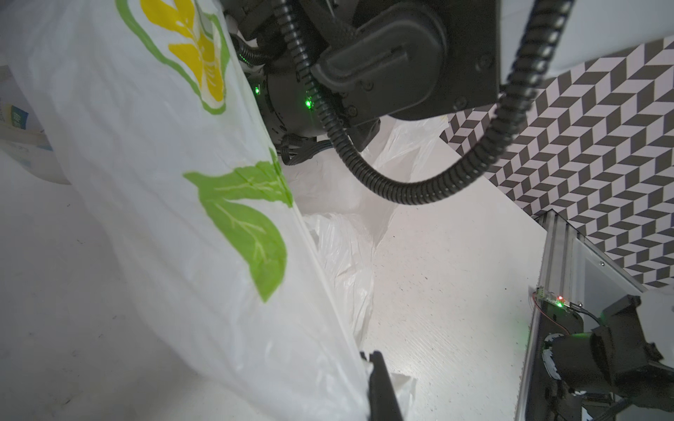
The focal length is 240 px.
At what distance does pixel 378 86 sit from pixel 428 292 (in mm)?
265

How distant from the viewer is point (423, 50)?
3.81 inches

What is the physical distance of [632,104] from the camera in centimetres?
37.0

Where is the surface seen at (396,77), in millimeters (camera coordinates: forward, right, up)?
(108, 18, 64)

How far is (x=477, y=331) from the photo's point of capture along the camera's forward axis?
0.32 m

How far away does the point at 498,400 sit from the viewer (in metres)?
0.28

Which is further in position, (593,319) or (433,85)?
(593,319)

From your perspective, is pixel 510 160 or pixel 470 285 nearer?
pixel 470 285

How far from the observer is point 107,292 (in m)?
0.20

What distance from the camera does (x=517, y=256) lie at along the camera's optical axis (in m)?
0.41

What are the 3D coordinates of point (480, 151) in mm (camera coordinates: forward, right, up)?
(83, 43, 25)

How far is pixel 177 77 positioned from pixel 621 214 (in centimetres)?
69.9

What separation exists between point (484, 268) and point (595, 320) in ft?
0.58

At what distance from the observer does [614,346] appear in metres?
0.25

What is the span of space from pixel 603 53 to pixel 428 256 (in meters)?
0.28

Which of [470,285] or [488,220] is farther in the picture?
[488,220]

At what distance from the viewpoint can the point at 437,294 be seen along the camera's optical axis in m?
0.32
